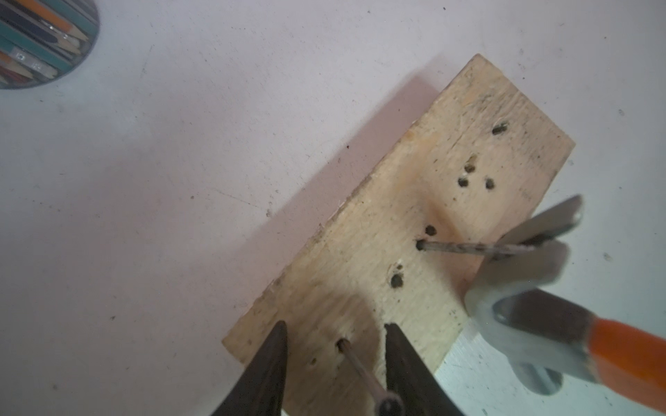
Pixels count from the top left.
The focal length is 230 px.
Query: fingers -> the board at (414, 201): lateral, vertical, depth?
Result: Right: 38 millimetres, then up: 39 millimetres, then forward: 37 millimetres
